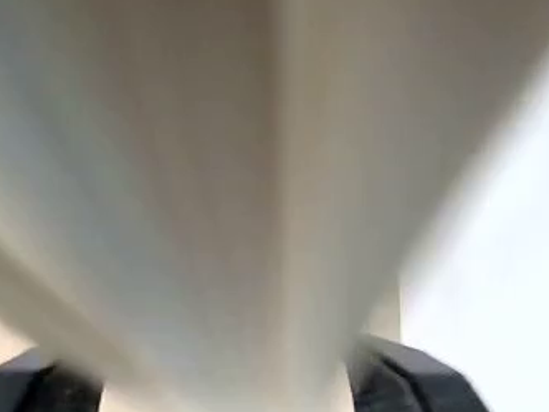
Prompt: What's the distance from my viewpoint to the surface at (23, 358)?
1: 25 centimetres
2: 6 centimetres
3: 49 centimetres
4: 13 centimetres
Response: 2

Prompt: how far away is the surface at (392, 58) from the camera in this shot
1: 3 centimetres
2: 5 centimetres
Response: 2

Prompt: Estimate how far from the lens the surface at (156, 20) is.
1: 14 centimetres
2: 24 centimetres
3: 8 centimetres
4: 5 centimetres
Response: 4

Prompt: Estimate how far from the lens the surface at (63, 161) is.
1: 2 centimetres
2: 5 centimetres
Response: 2

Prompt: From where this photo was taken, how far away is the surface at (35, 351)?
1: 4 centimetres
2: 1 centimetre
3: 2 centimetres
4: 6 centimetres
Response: 4

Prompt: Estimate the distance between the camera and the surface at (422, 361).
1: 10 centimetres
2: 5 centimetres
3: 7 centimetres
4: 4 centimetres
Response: 3

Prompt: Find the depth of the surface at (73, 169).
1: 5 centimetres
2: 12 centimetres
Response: 1

